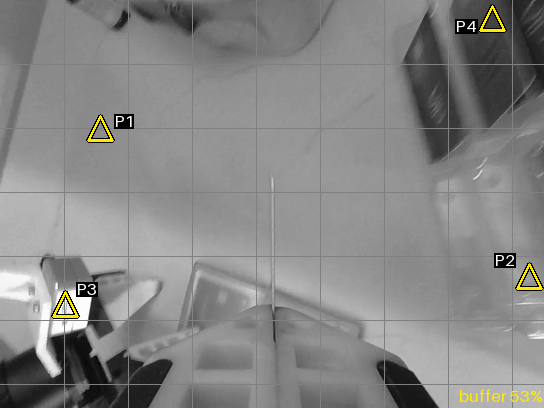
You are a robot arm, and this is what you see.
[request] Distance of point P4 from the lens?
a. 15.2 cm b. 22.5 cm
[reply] a. 15.2 cm
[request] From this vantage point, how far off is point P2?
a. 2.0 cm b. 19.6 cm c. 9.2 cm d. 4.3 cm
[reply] b. 19.6 cm
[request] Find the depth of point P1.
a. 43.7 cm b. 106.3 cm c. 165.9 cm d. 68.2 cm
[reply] a. 43.7 cm
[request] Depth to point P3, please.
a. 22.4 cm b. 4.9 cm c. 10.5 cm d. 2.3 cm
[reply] a. 22.4 cm
